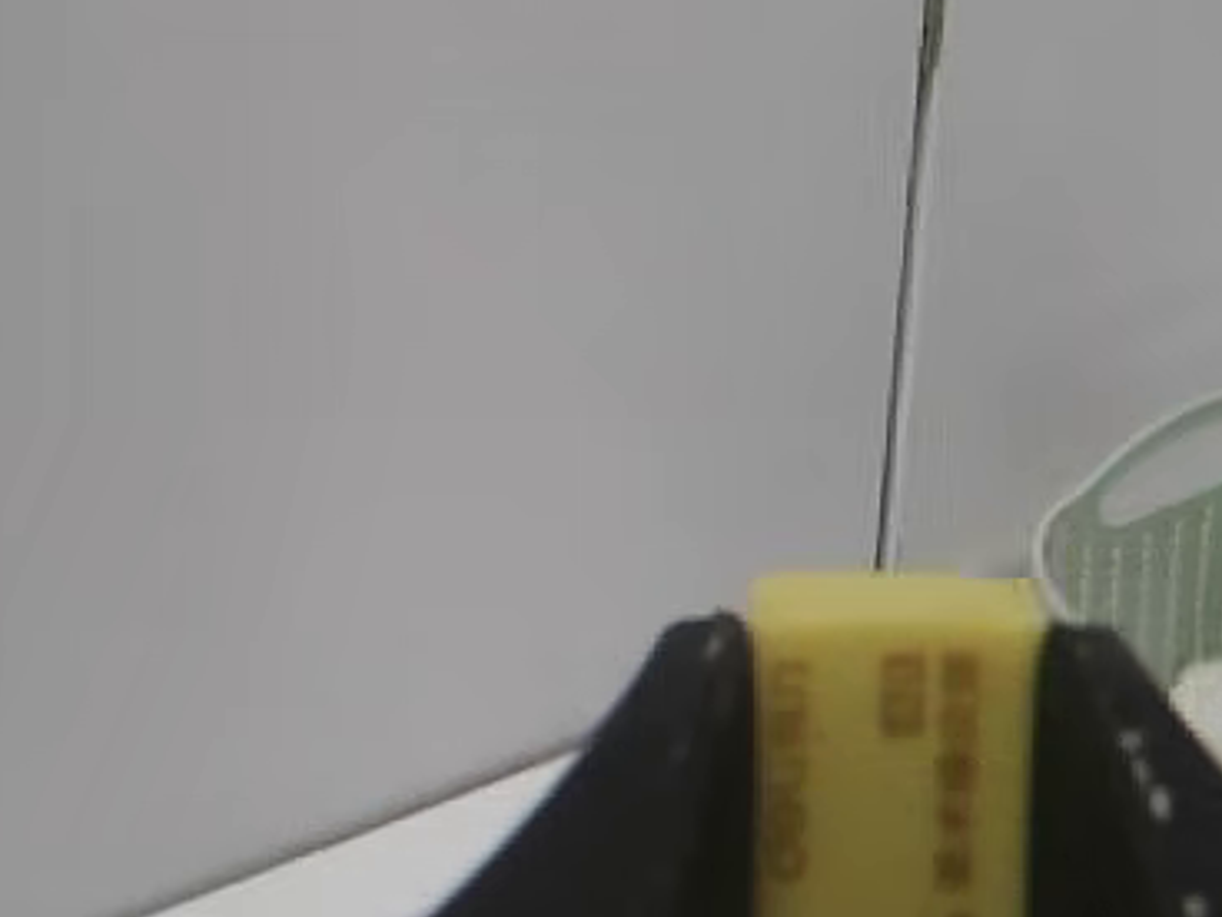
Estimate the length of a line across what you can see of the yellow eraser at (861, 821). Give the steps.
Real span ~ 1.7 cm
Edge pixels: (760, 821), (1025, 823)
Apparent span = sqrt((1025 - 760)**2 + (823 - 821)**2) = 265 px
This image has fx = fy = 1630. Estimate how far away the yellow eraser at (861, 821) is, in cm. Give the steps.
Distance = focal length * real span / apparent span = 1630 * 1.7 / 265 = 10.5 cm
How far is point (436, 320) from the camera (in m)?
0.327
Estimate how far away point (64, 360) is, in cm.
28.9
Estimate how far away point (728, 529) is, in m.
0.402
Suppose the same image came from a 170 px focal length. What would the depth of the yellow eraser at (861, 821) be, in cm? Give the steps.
Distance = focal length * real span / apparent span = 170 * 1.7 / 265 = 1.1 cm
